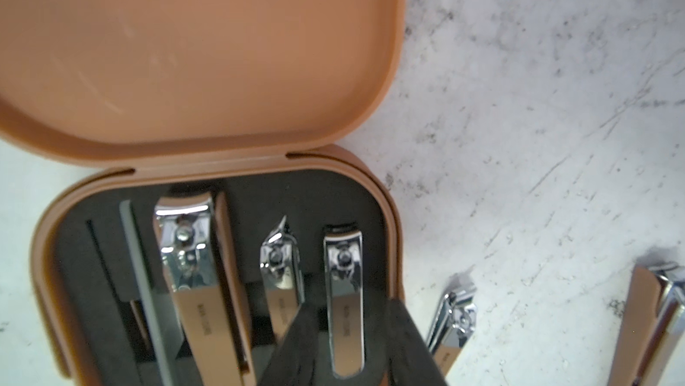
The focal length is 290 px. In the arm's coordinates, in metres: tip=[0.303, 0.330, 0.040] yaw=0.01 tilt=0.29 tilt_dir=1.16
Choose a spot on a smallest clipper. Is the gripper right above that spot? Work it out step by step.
Smallest clipper: pixel (346, 259)
Where the gripper would land: (348, 305)
Error right in the picture ≈ -0.001 m
Error up in the picture ≈ 0.017 m
Picture right, in the arm's axes = (cos(yaw), sin(yaw)) = (cos(0.01), sin(0.01)) = (1.000, 0.010)
Picture up, in the arm's axes = (-sin(yaw), cos(yaw)) = (-0.010, 1.000)
Move = error right · picture right + error up · picture up = -0.001 · (1.000, 0.010) + 0.017 · (-0.010, 1.000) = (-0.001, 0.017) m
New position = tip + move = (0.303, 0.330) + (-0.001, 0.017) = (0.302, 0.347) m
Length of the move = √((-0.001)² + 0.017²) = 0.017 m
Lined up (within 0.02 m)? 0.017 < 0.02, so yes
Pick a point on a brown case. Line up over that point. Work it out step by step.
Brown case: pixel (47, 259)
Where the gripper would land: (348, 305)
Error right in the picture ≈ -0.088 m
Error up in the picture ≈ 0.023 m
Picture right, in the arm's axes = (cos(yaw), sin(yaw)) = (cos(0.01), sin(0.01)) = (1.000, 0.010)
Picture up, in the arm's axes = (-sin(yaw), cos(yaw)) = (-0.010, 1.000)
Move = error right · picture right + error up · picture up = -0.088 · (1.000, 0.010) + 0.023 · (-0.010, 1.000) = (-0.088, 0.022) m
New position = tip + move = (0.303, 0.330) + (-0.088, 0.022) = (0.215, 0.352) m
Length of the move = √((-0.088)² + 0.022²) = 0.091 m
Already lined up (within 0.02 m)? 0.091 ≥ 0.02, so no
